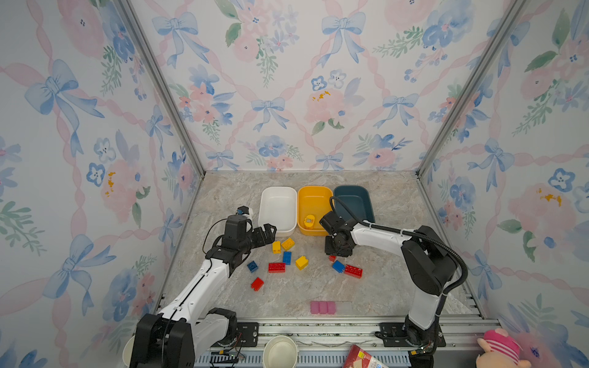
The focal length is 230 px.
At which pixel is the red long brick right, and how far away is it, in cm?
(352, 270), 88.5 cm
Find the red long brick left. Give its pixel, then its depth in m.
(273, 267), 0.887 m
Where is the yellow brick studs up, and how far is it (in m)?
(289, 243), 0.956 m
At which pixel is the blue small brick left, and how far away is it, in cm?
(252, 266), 88.5 cm
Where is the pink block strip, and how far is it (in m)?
(316, 307), 0.800 m
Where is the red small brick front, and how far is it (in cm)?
(257, 283), 86.2 cm
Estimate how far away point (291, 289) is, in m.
0.85
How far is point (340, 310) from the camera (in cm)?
80.0
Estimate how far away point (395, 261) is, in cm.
92.2
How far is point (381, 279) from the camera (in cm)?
87.9
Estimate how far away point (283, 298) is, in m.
0.83
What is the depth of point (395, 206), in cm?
109.6
